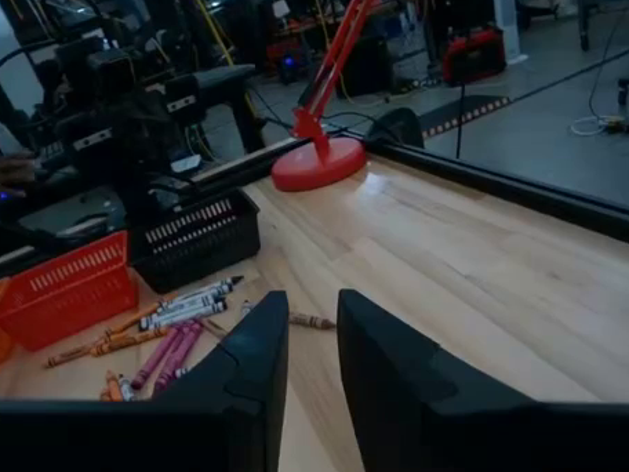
### Q: in the end effector's frame, how should the end effector translate to align with the brown crayon at (123, 341) (metres)? Answer in a sentence.
Move the gripper 0.156 meters to the left and 0.199 meters down.

### How far do the arm's fingertips sit from the black basket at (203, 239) (metres)? Tell me briefly.
Estimated at 0.404 meters.

### What is the depth value of the brown crayon at (123, 341) (metres)? Tell me briefly.
The camera is 0.438 meters from the brown crayon at (123, 341).

